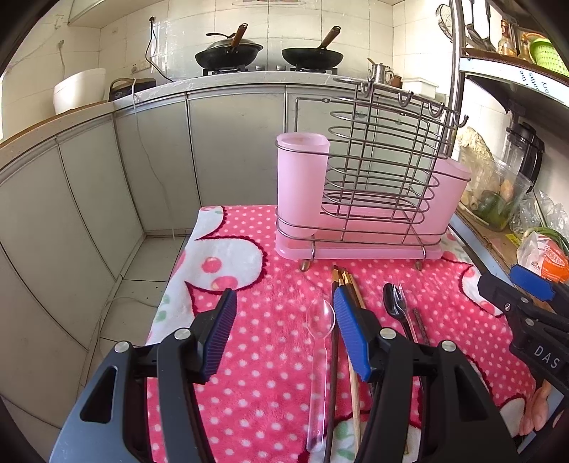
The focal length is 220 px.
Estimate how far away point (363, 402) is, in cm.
15.4
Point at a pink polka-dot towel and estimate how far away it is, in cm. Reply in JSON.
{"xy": [253, 405], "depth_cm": 15.4}
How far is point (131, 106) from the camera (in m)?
0.632
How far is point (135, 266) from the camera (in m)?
0.889
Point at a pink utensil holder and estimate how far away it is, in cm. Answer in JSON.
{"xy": [301, 172], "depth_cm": 22.9}
